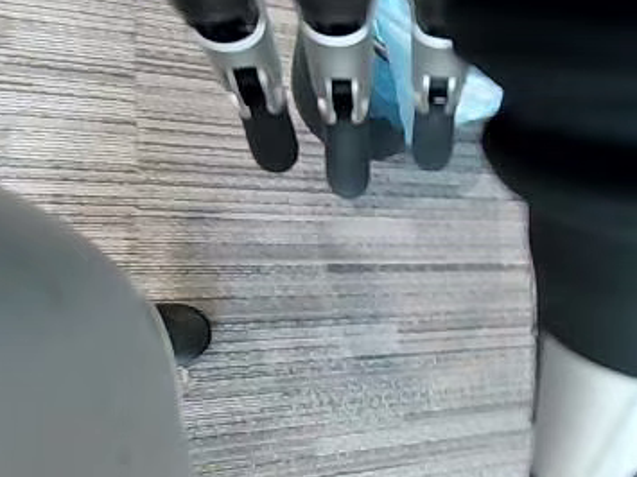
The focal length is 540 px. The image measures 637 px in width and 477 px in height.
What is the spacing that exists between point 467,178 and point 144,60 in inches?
15.35

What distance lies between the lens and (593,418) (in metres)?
0.063

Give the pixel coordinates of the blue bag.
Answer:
(393, 27)

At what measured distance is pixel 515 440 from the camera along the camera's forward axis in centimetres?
64.3

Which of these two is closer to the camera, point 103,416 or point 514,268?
point 103,416

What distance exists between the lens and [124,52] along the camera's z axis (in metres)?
0.618

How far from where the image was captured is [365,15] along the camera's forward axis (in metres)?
0.129

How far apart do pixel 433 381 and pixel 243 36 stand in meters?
0.570

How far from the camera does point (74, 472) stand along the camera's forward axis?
0.127m

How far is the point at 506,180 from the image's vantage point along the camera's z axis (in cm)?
6.0

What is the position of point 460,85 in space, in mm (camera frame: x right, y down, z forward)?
(38, -40, 142)

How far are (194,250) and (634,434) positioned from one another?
1.839ft

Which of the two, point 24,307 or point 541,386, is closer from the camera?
point 541,386

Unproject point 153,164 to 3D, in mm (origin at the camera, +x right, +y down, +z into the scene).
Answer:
(-163, -75, 603)

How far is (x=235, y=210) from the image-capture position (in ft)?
2.015

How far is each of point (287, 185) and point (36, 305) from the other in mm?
507

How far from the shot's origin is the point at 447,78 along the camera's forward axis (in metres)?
0.139

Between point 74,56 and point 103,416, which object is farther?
point 74,56
